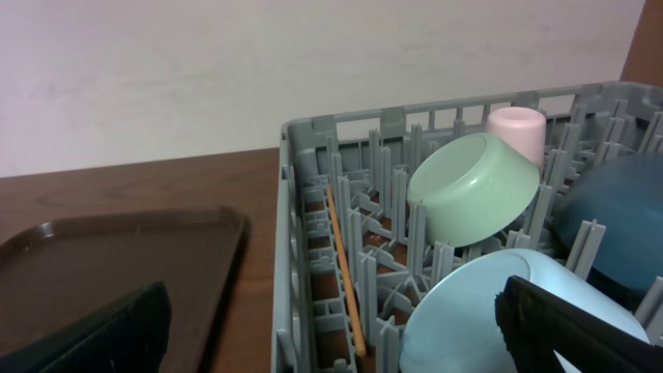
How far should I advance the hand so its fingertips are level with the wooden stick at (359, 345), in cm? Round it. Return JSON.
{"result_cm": 11}
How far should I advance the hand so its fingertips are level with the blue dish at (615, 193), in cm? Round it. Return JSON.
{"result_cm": 15}
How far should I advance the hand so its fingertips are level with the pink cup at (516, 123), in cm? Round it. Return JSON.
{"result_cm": 28}
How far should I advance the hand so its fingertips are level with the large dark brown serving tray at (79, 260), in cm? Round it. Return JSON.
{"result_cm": 26}
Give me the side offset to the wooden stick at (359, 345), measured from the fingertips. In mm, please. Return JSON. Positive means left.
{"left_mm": -23}
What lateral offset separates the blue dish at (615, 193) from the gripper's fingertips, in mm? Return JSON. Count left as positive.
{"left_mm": -213}
